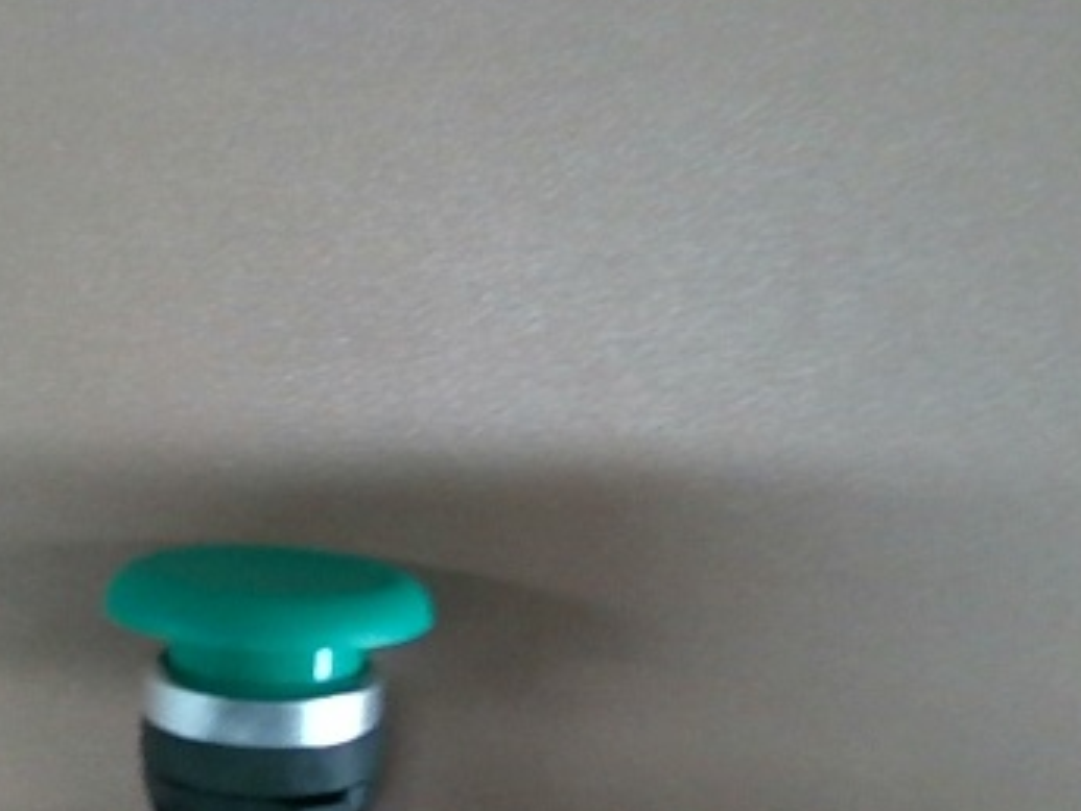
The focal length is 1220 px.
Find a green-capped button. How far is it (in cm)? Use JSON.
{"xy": [255, 618], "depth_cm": 13.8}
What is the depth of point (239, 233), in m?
0.16
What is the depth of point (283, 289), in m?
0.16
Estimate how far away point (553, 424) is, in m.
0.16
